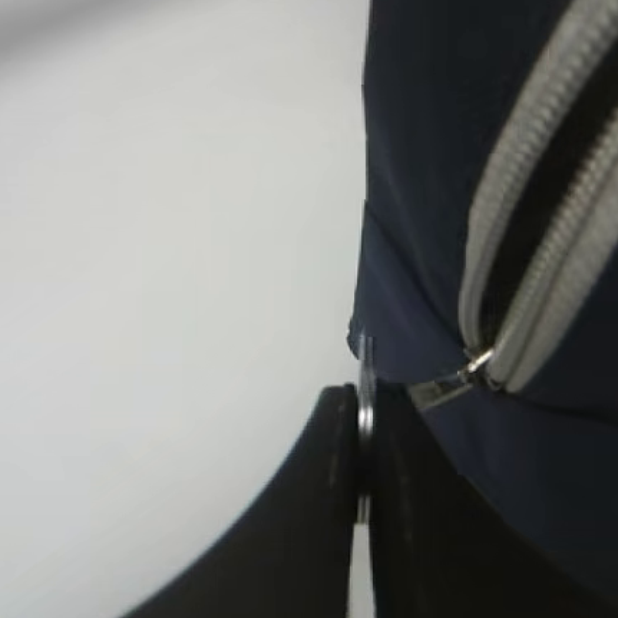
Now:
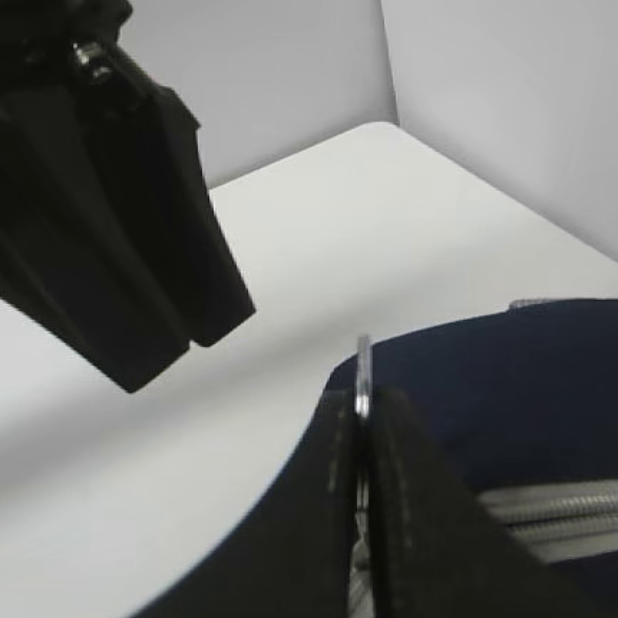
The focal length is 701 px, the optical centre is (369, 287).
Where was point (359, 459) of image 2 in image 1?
on the gripper
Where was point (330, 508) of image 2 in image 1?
on the gripper
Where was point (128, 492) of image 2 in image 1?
[41, 133]
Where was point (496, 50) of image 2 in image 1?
out of view
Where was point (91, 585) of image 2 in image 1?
[14, 227]
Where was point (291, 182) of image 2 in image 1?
out of view
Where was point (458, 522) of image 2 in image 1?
on the gripper
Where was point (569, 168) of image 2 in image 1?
out of view
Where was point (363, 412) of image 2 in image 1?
on the gripper
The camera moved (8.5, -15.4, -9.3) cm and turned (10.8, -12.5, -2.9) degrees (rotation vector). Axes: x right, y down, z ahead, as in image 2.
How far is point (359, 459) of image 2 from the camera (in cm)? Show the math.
In image 1: it moves with the camera, so can't triangulate
Depth by eye ≈ 9.7 cm
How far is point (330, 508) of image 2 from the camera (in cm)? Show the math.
In image 1: it moves with the camera, so can't triangulate
Depth by eye ≈ 8.1 cm
